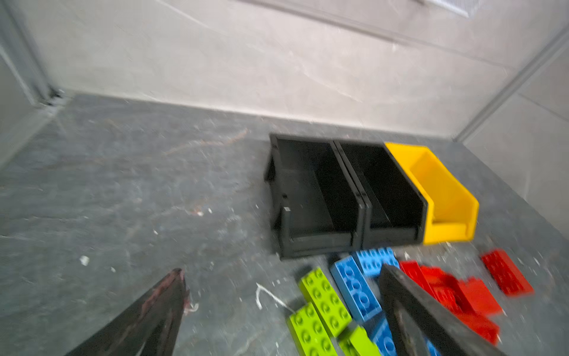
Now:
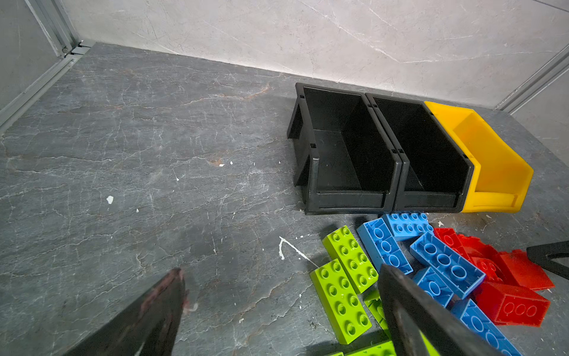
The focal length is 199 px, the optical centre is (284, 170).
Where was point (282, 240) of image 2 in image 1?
[259, 288]
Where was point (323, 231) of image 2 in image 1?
[298, 274]
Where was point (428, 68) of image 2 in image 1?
[389, 108]
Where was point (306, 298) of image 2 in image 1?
[283, 347]
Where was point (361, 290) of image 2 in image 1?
[334, 333]
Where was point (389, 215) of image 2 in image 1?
[359, 253]
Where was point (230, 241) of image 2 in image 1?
[208, 294]
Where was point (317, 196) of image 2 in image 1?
[291, 242]
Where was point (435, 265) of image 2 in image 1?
hidden
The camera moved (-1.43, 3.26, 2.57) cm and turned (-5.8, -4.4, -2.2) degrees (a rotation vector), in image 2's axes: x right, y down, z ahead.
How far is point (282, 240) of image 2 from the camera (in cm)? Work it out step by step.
Same point in image 1: (259, 288)
Lens distortion: small, but non-square pixels can throw off triangulation
Depth ≈ 24.4 cm
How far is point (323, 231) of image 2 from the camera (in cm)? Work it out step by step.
Same point in image 1: (298, 274)
Lens distortion: small, but non-square pixels can throw off triangulation
Depth ≈ 26.3 cm
